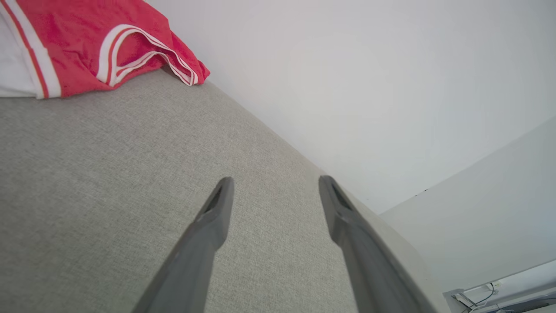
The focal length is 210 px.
Q1. Along the camera's viewing axis, how much farther is the spot at (462, 130) than the spot at (83, 252)?
A1. approximately 495 mm

Q2. Along the viewing direction, how far away is the garment @ (87, 48)?
A2. approximately 219 mm

Q3. Tell me how far into the scene the spot at (417, 77) sits, measured from the camera.
A3. approximately 553 mm

